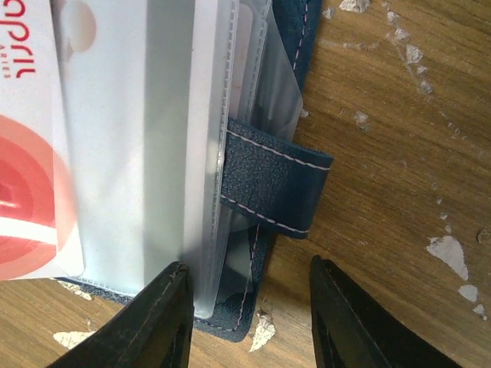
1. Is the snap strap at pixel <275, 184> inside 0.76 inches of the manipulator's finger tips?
No
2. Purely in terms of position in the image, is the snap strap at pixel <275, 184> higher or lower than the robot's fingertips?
Higher
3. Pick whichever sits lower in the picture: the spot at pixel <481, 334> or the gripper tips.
The spot at pixel <481, 334>
